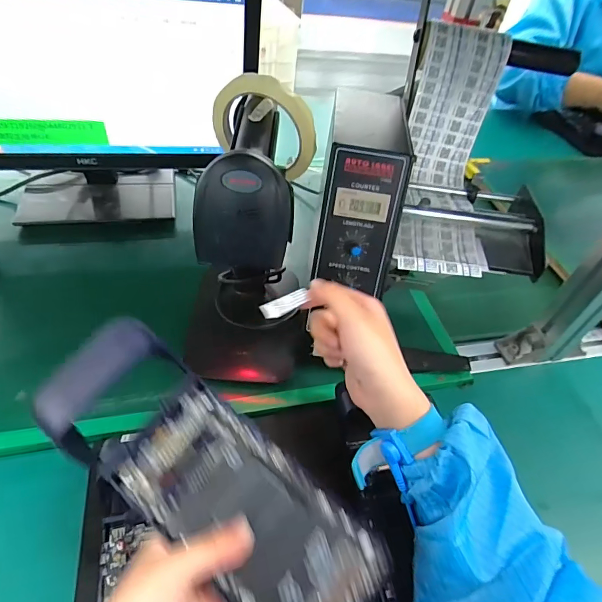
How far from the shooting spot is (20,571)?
0.597m

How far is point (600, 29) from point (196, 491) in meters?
1.316

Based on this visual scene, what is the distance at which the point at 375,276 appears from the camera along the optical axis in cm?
39.5

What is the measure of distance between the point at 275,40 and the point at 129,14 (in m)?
0.971

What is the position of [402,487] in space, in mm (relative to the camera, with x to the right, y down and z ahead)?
(74, 136, 301)

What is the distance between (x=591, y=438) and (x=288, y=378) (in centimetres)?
35.7

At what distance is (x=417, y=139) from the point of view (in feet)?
1.410

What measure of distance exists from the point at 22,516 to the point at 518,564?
0.682 metres

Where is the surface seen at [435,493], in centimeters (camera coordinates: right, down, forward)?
(9.2, 13.2, 28.2)

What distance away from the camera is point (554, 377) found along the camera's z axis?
0.492 meters

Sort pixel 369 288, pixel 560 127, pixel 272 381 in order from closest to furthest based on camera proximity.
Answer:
pixel 369 288 → pixel 272 381 → pixel 560 127

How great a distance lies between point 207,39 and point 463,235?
0.350 meters

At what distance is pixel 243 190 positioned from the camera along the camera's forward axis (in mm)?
274

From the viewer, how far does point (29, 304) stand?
1.636ft

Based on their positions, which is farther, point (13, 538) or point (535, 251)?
point (13, 538)

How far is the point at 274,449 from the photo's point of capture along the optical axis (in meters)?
0.262

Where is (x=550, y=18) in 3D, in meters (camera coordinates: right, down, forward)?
(0.616, -0.699, 1.019)

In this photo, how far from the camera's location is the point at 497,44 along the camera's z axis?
40.2 centimetres

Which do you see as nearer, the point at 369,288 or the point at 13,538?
the point at 369,288

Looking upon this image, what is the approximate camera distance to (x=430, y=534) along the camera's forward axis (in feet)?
0.898

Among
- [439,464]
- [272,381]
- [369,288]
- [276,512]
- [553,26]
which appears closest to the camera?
[276,512]

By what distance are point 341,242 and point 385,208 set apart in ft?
0.163

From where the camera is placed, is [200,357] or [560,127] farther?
[560,127]
